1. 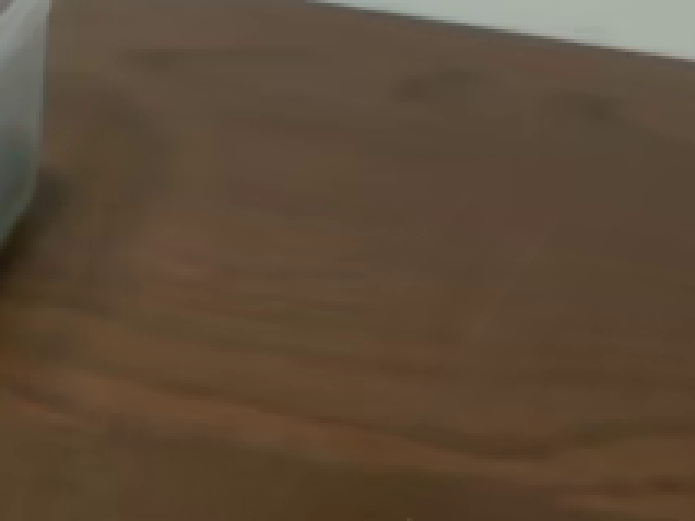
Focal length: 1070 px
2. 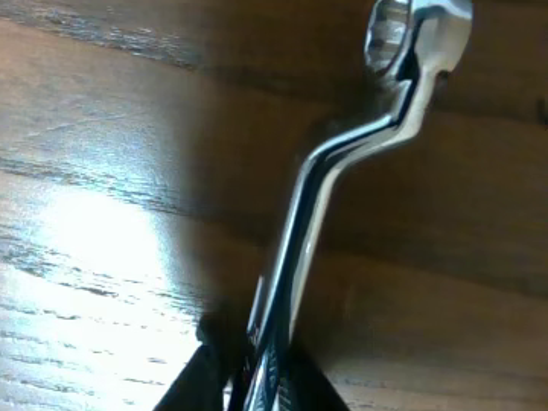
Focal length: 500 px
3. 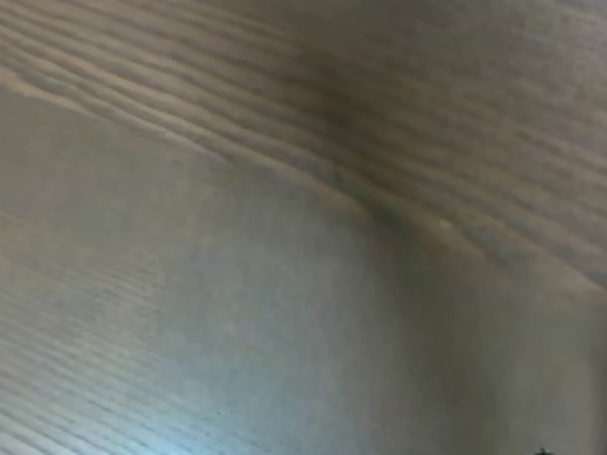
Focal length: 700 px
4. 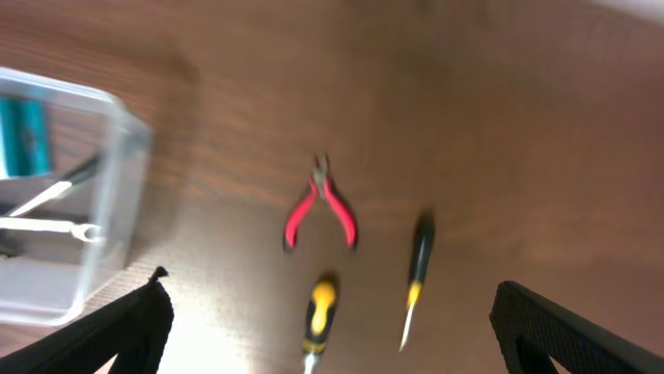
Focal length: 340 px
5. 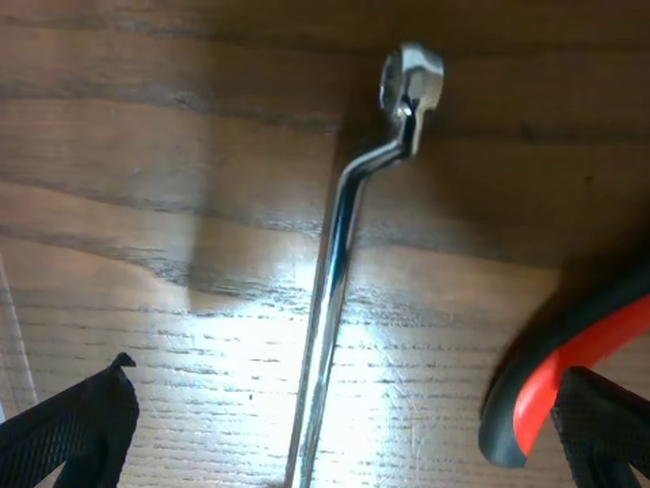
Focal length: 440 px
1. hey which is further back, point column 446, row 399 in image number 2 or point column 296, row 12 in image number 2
point column 446, row 399 in image number 2
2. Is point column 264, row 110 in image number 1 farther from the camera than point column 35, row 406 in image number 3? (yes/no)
yes
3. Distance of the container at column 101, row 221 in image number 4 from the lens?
about 10.2 inches
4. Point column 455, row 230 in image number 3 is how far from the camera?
about 14.8 inches
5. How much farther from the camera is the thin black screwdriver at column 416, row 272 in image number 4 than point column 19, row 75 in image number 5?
10.9 inches
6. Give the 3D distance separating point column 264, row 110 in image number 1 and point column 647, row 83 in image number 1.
about 8.6 inches
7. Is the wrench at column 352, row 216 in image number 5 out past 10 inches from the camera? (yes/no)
no
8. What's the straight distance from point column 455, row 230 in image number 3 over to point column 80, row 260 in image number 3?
about 7.7 inches
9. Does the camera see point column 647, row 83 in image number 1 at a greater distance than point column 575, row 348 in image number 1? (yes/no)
yes
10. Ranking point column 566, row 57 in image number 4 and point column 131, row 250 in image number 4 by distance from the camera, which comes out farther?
point column 566, row 57 in image number 4
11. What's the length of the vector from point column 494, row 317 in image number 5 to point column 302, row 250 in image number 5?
about 2.0 inches
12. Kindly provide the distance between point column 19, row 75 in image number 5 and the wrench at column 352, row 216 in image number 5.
about 3.3 inches
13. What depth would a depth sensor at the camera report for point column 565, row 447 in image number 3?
about 14.3 inches
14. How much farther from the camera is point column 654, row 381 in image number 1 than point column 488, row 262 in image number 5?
10.9 inches
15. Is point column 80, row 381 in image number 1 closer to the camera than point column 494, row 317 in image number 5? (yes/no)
no
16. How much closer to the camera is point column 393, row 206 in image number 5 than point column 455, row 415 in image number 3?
10.2 inches
